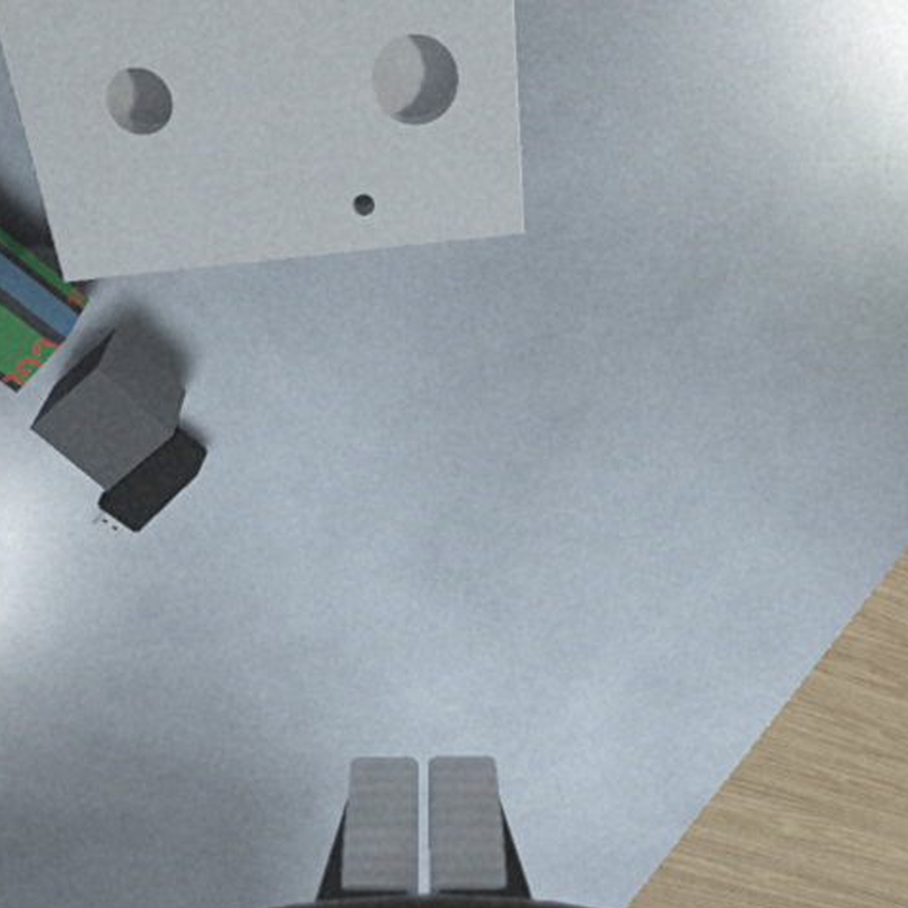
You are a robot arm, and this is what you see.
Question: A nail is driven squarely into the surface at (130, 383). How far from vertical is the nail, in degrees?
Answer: 89°

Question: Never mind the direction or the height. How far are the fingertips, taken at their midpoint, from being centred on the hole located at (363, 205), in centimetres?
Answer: 2.1cm

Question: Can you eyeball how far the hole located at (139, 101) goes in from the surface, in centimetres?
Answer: 1.1cm

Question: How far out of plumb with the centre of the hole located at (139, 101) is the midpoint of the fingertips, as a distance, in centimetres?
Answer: 6.8cm

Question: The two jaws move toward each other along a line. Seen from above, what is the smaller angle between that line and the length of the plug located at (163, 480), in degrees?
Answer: 44°

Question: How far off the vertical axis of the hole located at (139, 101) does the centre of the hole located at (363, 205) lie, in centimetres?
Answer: 5.3cm

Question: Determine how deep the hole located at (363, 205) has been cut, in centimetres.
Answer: 0.8cm

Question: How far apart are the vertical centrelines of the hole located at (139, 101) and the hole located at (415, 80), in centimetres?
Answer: 6.0cm

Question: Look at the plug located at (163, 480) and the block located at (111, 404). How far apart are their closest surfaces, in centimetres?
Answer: 0.4cm

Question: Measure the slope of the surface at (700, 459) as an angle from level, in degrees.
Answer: 0°

